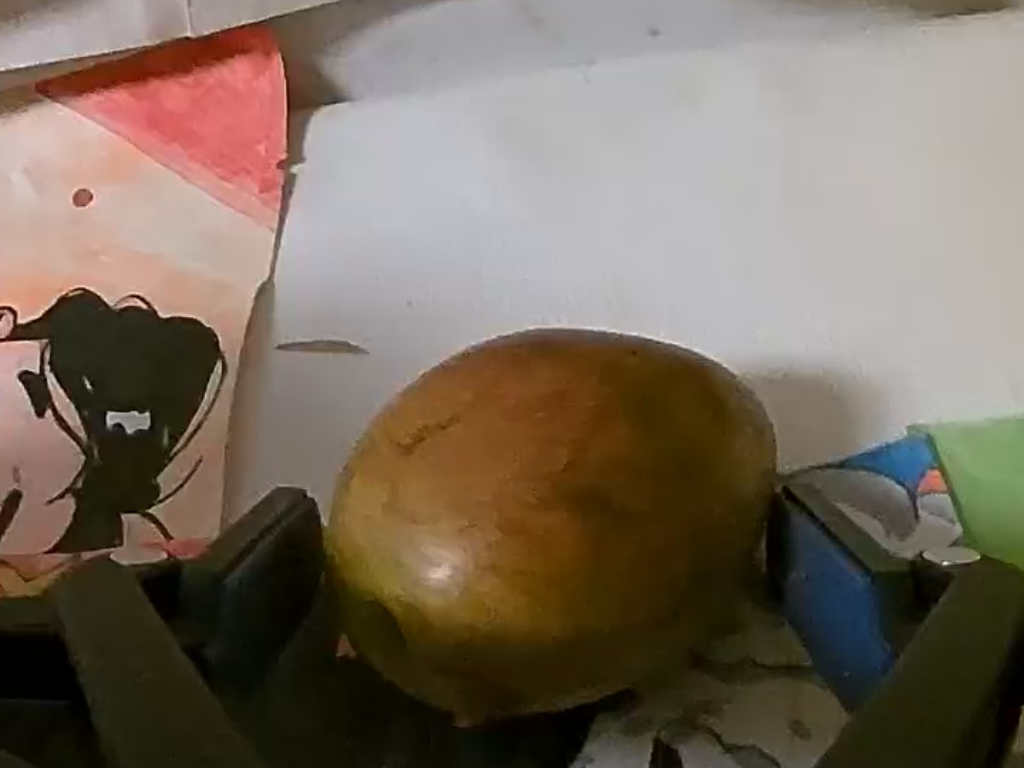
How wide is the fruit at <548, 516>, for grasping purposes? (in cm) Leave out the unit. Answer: 5.7
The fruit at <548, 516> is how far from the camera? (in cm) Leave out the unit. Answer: 11.7
